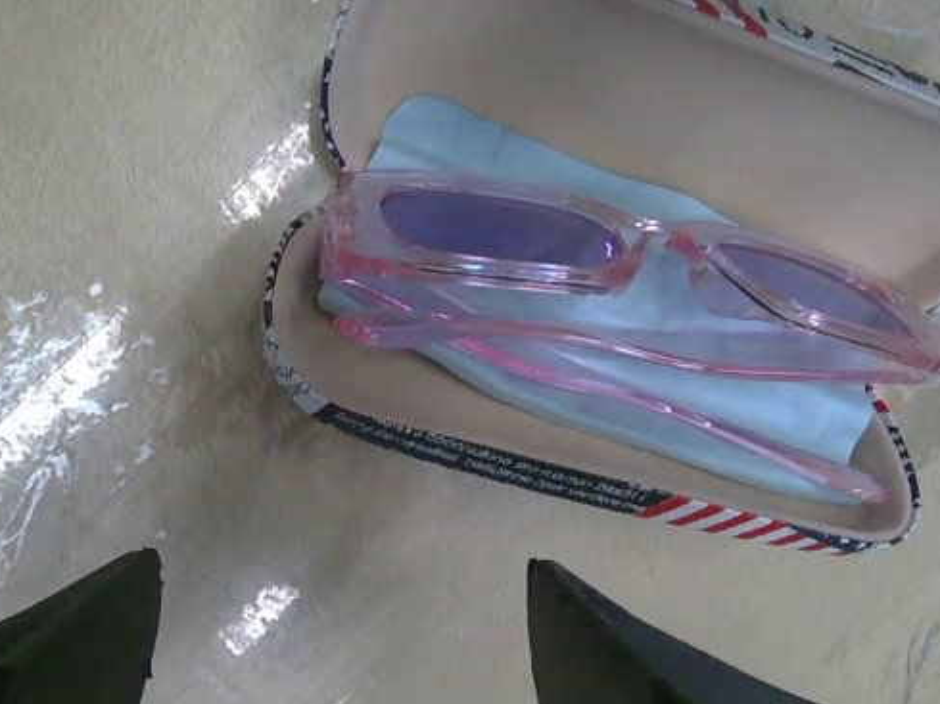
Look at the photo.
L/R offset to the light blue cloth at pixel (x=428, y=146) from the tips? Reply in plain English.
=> 2.0 cm to the right, roughly.
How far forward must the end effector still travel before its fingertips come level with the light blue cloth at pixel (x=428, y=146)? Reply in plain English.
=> The light blue cloth at pixel (x=428, y=146) is 8.8 cm ahead.
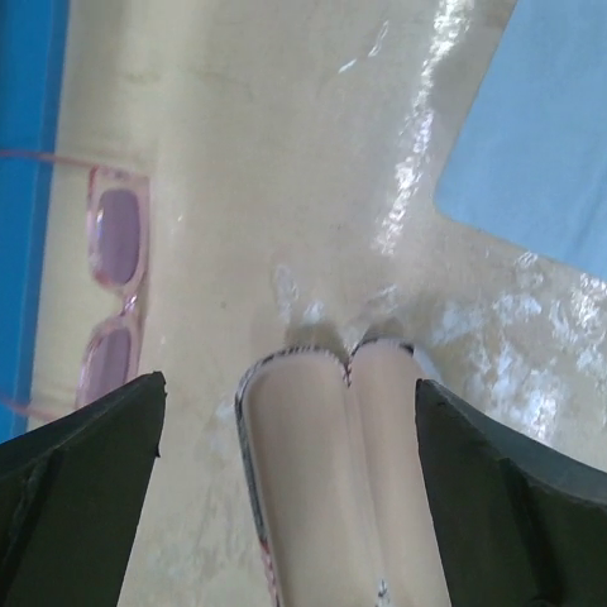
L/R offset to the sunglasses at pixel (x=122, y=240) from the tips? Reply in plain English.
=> 9.5 cm to the left, roughly.
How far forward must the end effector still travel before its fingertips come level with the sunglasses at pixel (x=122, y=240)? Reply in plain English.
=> The sunglasses at pixel (x=122, y=240) are 12.2 cm ahead.
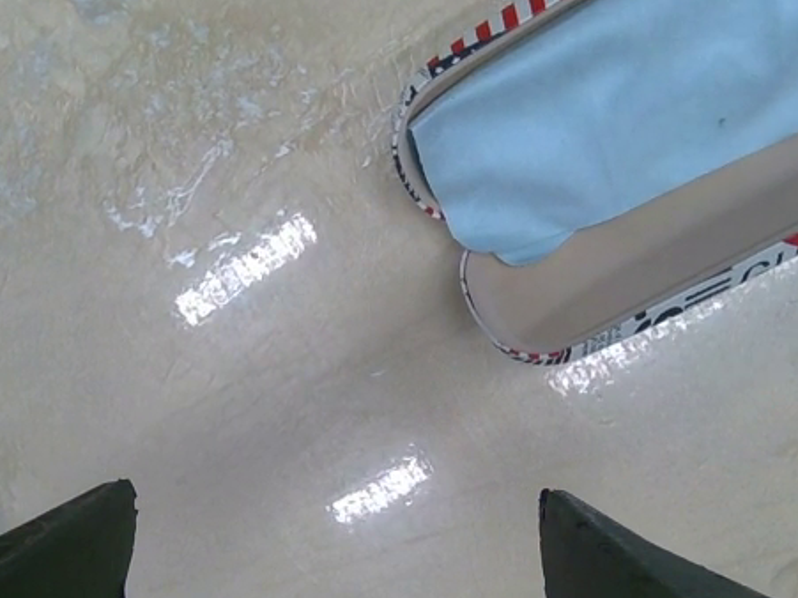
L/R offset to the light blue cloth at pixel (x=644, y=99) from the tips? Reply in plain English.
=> 9.3 cm to the right, roughly.
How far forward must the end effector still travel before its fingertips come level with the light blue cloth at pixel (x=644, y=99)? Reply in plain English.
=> The light blue cloth at pixel (x=644, y=99) is 12.5 cm ahead.
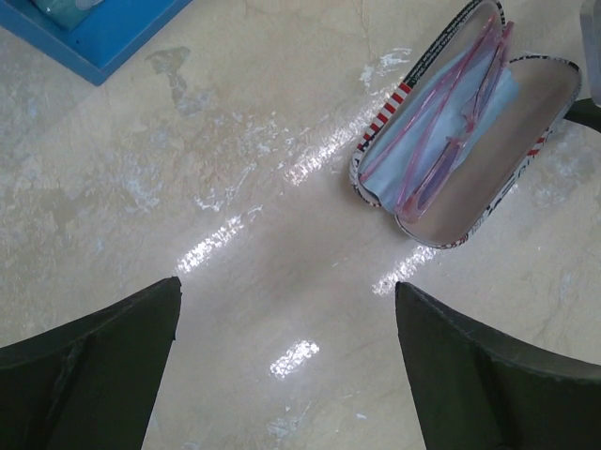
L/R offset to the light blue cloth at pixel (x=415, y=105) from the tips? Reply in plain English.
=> 8.4 cm to the right, roughly.
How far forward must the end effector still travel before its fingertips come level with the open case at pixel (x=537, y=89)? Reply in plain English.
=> The open case is 17.0 cm ahead.
